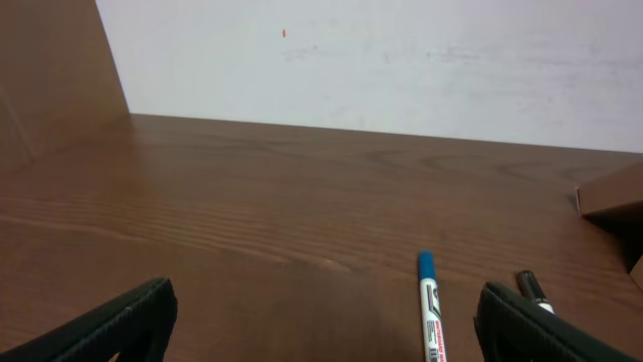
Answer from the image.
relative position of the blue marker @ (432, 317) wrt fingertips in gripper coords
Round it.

right 0.09 metres / down 0.14 metres / forward 0.12 metres

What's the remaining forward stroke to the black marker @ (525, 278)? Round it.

roughly 0.16 metres

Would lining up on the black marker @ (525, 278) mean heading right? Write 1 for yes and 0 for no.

1

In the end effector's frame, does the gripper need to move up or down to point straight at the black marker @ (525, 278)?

down

